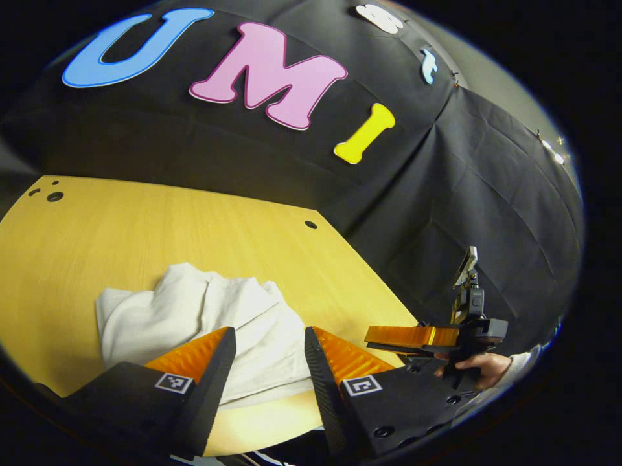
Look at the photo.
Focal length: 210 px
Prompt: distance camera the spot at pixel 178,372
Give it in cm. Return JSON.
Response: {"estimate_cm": 6.3}

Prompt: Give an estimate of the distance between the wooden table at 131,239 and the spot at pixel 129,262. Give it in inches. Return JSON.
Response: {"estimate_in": 2.9}

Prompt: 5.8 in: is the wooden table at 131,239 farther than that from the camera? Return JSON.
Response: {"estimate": true}

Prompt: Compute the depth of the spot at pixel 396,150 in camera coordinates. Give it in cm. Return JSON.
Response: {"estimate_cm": 76.8}

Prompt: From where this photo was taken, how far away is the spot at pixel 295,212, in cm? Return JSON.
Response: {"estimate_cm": 92.3}

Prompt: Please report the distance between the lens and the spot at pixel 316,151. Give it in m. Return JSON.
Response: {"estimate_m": 0.655}

